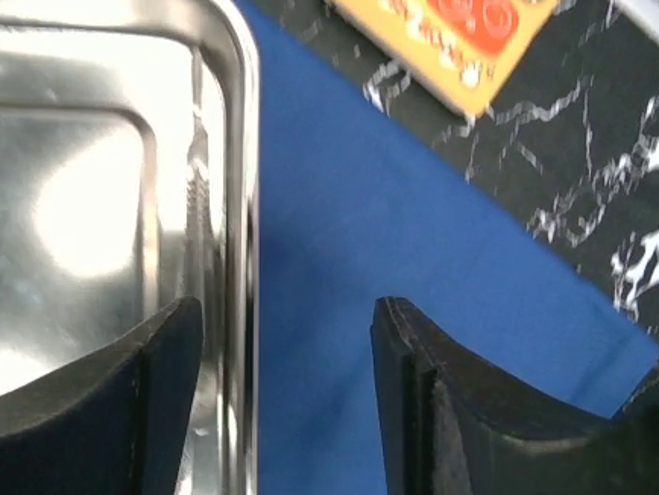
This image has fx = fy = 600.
Robot self-check: advance 0.2 m in gripper direction; still short of the steel tray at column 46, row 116? Reply YES or NO.
NO
The gripper tips — how far from the blue cloth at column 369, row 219, in meters?
~0.086 m
In which direction and by how much should the end effector translate sideways to align with the steel tray, in meters?
left 0.085 m
